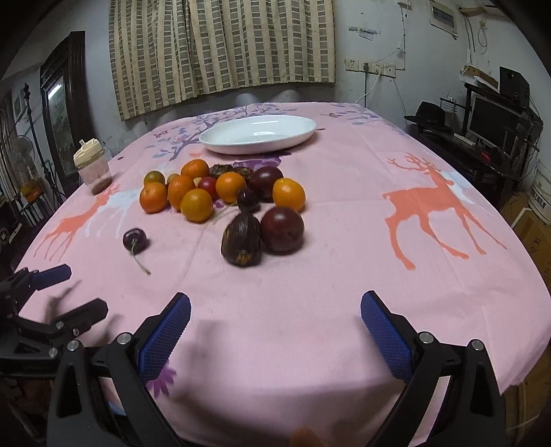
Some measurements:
Seen from the camera, of point [396, 135] and the wrinkled brown fruit at [241, 239] the further one is point [396, 135].
The difference in camera distance, point [397, 164] minus the dark red plum at [282, 229], is 5.0 inches.
Point [414, 321] lies at roughly 4.7 inches from the camera.
Point [353, 96] lies at a distance from the wrinkled brown fruit at [241, 239] of about 52.3 inches.
Relative to the camera, point [316, 337] sits at a depth of 4.8 inches.
The estimated depth of point [353, 96] from the camera is 41.2 inches.
In camera coordinates, point [134, 116] has a depth of 41.5 inches.
The depth of point [168, 129] is 26.7 inches.
